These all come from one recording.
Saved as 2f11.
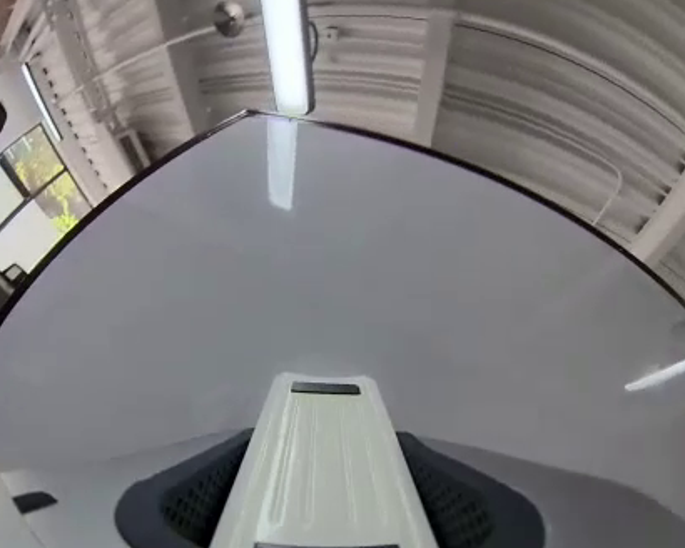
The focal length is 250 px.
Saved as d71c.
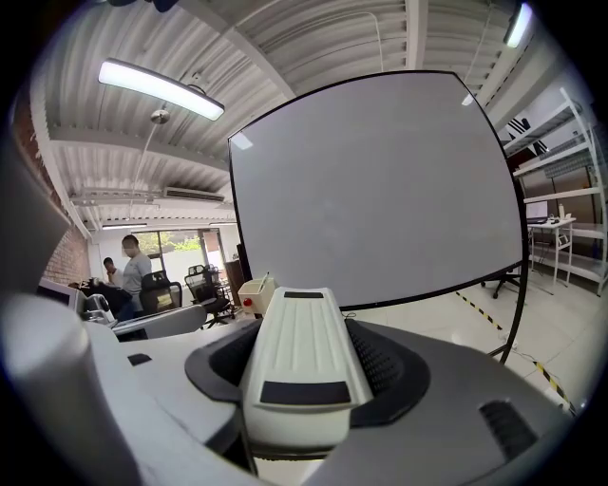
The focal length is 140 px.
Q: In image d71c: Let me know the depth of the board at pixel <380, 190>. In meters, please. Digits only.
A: 0.393
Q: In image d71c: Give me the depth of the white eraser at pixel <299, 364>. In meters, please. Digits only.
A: 0.059
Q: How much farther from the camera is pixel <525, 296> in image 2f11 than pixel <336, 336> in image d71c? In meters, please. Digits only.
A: 0.098
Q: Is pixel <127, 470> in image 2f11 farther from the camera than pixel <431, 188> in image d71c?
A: No
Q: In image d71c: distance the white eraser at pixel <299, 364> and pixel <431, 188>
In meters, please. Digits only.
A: 0.527
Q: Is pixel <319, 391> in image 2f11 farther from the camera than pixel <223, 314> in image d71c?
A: No
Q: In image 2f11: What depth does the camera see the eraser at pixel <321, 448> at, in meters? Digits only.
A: 0.075
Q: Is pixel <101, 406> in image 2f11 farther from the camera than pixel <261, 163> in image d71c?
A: No
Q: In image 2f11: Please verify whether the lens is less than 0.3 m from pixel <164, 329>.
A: Yes
